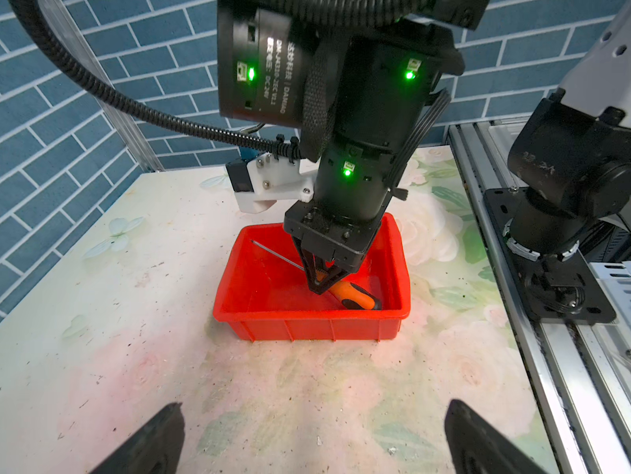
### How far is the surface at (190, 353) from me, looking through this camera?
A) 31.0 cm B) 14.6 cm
A

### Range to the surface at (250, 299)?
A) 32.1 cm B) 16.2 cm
A

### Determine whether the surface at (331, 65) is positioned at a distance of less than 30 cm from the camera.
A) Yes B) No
A

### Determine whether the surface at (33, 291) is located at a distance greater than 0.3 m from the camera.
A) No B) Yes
B

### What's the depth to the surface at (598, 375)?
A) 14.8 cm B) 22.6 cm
B

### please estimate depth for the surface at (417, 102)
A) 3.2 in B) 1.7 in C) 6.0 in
C

